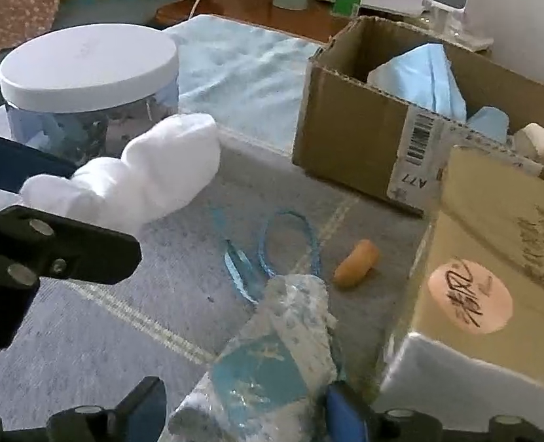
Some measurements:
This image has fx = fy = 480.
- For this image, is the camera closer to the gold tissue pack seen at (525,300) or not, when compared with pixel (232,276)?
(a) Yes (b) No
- a
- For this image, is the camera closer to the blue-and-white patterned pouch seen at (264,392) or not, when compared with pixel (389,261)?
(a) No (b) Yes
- b
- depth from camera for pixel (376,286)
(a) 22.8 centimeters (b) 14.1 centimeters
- a
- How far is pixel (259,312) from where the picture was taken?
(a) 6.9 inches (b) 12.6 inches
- a
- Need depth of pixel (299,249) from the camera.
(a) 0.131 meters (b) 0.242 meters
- b
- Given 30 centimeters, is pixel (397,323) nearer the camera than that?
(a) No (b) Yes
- b
